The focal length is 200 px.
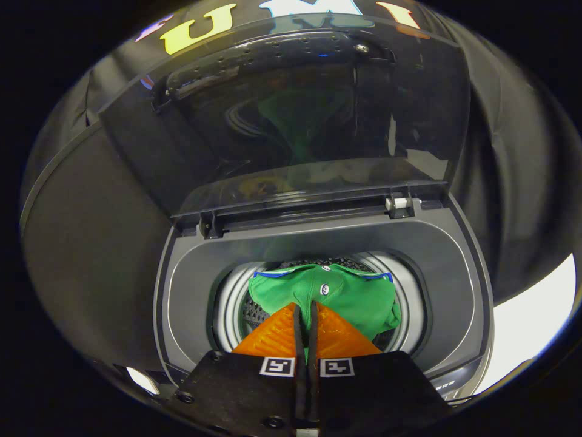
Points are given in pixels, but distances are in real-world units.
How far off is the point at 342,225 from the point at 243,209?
0.118 m

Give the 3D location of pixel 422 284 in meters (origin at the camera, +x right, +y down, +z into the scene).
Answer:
(0.158, 0.092, 0.189)

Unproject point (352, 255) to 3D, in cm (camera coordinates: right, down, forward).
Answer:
(7.7, 5.3, 23.7)

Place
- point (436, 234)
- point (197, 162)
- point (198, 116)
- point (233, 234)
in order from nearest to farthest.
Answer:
point (198, 116)
point (436, 234)
point (197, 162)
point (233, 234)

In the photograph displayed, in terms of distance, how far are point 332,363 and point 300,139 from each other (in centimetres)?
19.2

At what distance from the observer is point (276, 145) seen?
18.1 centimetres

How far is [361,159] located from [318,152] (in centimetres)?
4.6

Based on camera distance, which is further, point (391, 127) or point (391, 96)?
point (391, 127)

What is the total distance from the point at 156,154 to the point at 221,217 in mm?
127

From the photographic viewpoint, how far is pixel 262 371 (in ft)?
0.178

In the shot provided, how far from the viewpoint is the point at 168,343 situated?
157 mm

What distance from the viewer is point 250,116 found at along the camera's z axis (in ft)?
0.501

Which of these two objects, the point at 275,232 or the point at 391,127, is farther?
the point at 275,232

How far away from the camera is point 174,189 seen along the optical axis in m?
0.225

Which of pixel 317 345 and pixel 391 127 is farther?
pixel 391 127

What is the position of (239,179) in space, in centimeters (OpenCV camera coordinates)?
(-5.9, -5.0, 21.6)

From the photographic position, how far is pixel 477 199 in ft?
1.641

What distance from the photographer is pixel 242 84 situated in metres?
0.124

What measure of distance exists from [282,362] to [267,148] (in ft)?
0.630

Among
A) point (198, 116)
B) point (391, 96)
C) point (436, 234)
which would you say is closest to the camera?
point (391, 96)

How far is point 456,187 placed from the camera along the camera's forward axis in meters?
0.613

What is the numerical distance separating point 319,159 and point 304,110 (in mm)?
62

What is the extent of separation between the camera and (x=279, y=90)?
130 mm
